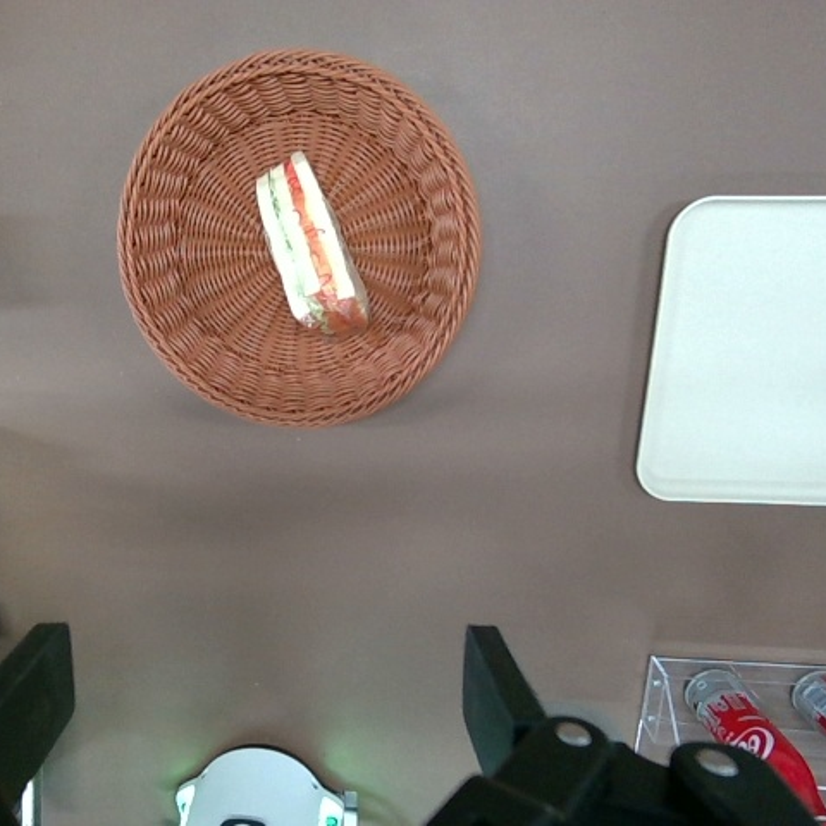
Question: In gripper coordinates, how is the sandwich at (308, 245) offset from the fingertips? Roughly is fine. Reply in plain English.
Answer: The fingertips will meet the sandwich at (308, 245) after a gripper-frame move of 0.00m to the right, 0.13m up and 0.35m forward.

